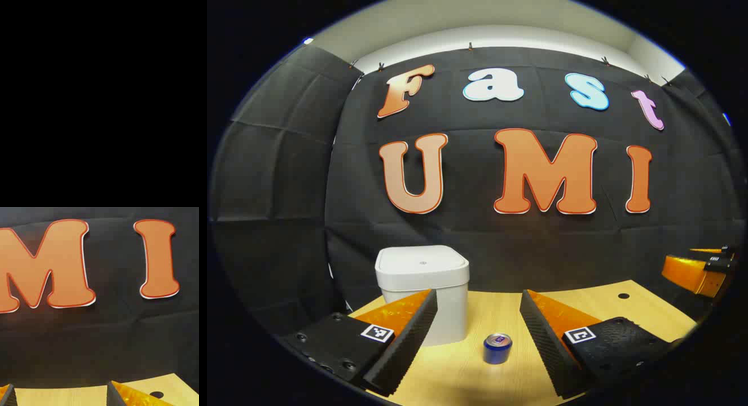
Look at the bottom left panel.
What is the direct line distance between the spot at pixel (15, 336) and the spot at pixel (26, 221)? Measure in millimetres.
419 mm

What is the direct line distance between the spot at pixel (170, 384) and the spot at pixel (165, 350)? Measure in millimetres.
140 mm

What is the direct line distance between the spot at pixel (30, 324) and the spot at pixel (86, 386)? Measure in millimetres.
326 mm

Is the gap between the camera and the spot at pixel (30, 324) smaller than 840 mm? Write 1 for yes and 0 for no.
1

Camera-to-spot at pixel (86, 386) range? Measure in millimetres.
Approximately 614 mm.

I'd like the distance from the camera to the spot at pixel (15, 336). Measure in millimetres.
About 540 mm from the camera.

